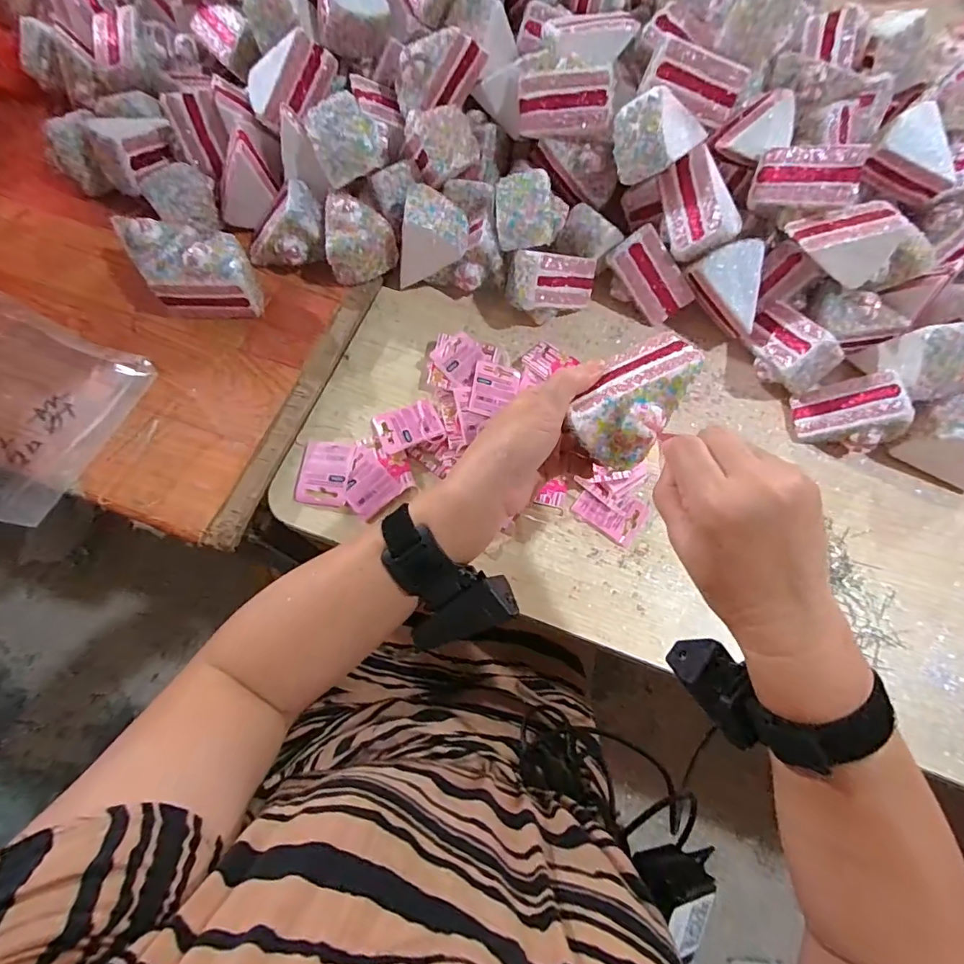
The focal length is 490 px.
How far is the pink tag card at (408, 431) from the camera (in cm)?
46.9
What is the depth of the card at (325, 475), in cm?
45.2
